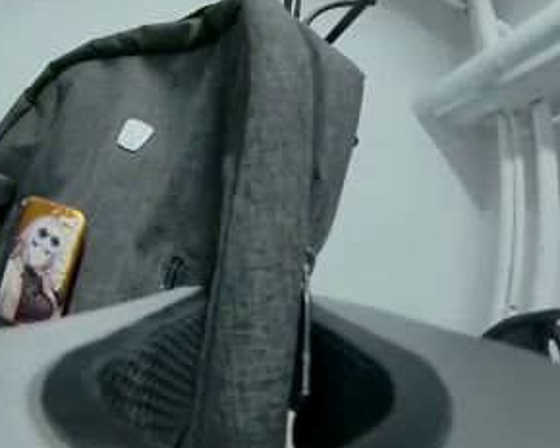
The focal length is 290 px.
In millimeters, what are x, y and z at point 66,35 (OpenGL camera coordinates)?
(-950, 782, -901)

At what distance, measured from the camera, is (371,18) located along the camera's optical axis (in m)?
1.341

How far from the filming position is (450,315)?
138.6 centimetres

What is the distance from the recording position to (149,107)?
0.159m

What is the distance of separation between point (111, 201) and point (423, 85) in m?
1.726

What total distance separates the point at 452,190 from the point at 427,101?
0.481 m

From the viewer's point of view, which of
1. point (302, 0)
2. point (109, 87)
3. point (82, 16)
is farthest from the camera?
point (302, 0)

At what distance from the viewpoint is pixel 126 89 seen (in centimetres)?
16.6

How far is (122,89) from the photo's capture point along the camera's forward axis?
0.547 ft

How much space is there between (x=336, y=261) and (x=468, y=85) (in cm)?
96.9

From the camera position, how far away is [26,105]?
172 millimetres

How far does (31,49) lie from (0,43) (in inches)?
7.58

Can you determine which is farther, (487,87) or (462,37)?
(462,37)

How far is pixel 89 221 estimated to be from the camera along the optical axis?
144mm

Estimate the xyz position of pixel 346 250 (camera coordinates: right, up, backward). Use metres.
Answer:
(0.276, -0.112, -1.233)

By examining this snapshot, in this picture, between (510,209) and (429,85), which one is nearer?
(510,209)

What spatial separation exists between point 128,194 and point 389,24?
180.9cm

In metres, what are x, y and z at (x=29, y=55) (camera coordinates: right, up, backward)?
(-1.101, 0.674, -0.857)

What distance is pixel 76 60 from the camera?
0.586 feet

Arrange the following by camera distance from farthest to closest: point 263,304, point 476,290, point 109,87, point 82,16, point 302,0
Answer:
point 476,290, point 302,0, point 82,16, point 109,87, point 263,304

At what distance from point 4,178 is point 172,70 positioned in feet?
0.477

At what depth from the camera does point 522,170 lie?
1.097m

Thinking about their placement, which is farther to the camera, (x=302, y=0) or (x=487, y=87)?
(x=302, y=0)
